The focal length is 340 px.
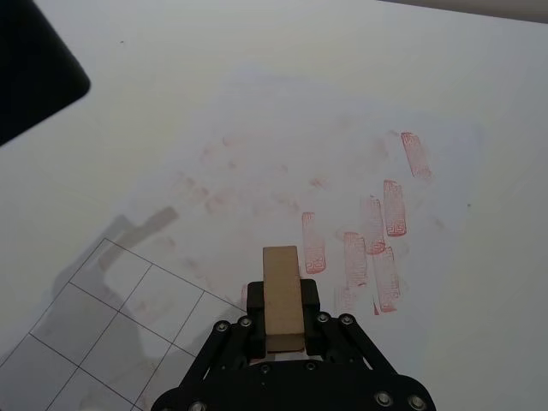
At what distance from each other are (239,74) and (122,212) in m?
0.150

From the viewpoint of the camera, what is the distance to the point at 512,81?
0.252m

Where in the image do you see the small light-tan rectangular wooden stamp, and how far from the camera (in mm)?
(282, 292), 159 mm

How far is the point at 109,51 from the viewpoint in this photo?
32.6cm

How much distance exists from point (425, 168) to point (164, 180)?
0.184 m

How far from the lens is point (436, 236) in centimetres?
20.5

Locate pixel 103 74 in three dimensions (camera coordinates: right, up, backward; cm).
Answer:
(-16.0, 12.2, -31.1)

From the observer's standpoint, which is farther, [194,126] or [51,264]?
[194,126]

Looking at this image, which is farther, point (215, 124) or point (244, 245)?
point (215, 124)

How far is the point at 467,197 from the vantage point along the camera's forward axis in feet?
0.701

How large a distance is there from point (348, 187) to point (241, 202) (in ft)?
0.242

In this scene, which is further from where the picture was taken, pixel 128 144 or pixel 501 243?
pixel 128 144

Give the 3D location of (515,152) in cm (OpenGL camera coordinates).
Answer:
(16.1, 3.5, -22.3)

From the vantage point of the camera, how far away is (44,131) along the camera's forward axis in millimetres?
285

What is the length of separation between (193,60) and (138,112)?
0.235ft

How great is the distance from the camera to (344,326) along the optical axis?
143 millimetres

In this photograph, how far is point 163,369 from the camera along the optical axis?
0.192m

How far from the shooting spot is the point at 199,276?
0.212m
